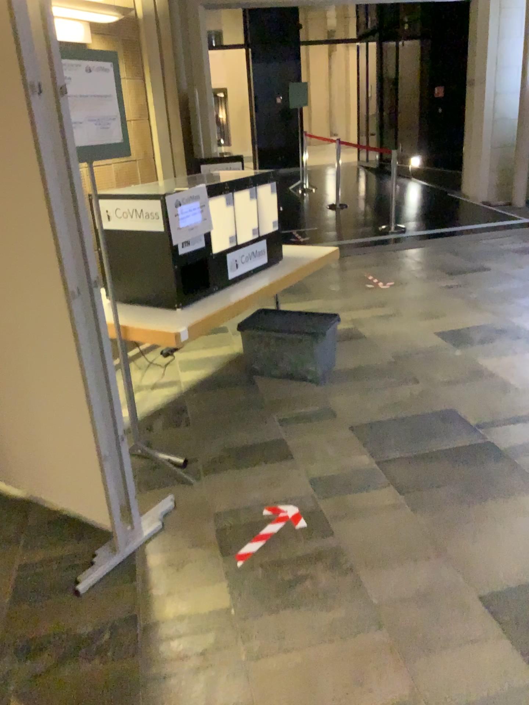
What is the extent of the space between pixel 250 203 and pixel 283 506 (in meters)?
1.62

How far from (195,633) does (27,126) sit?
5.43 ft

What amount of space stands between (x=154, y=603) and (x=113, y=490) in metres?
0.43

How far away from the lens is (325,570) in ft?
6.90

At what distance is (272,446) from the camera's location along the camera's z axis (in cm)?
294

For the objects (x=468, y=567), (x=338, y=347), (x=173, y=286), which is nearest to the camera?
(x=468, y=567)

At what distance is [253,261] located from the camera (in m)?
3.26

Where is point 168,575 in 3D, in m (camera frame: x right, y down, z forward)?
(-0.34, 0.83, 2.12)

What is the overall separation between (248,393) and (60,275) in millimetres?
1808

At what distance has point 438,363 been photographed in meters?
3.72

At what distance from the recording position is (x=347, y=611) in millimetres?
1915

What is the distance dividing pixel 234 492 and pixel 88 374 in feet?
2.99

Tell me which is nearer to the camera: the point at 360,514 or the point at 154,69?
the point at 360,514

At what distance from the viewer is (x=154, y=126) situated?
4.10m

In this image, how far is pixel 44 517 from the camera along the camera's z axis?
248cm

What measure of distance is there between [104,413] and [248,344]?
1.66m

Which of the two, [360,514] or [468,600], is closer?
[468,600]

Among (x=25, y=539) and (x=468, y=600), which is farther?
(x=25, y=539)

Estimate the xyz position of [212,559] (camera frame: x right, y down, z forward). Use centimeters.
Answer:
(-19, 80, 220)

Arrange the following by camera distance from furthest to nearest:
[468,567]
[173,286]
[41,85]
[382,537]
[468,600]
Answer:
[173,286] > [382,537] > [468,567] > [468,600] > [41,85]

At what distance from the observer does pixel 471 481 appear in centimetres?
254

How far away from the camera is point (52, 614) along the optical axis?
200 centimetres

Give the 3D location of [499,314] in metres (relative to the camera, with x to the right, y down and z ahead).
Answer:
(1.79, -0.24, 4.49)
